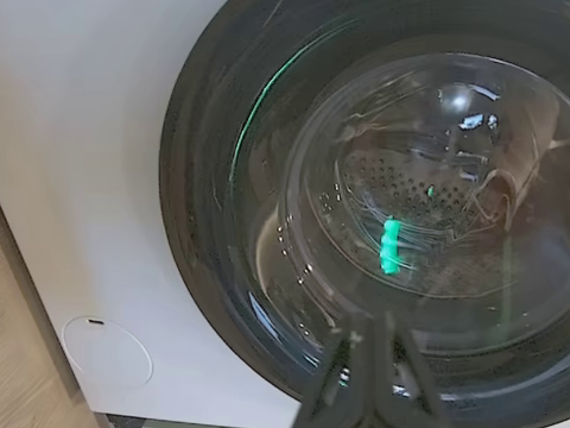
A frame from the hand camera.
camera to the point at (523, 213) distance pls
49.4 centimetres.

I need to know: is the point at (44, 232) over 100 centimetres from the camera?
Nope.

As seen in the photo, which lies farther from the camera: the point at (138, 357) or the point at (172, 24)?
The point at (138, 357).

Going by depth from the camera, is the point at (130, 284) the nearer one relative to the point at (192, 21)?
Nope.

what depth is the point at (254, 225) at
54.2 centimetres.

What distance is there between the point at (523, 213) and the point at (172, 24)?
33.1 centimetres.

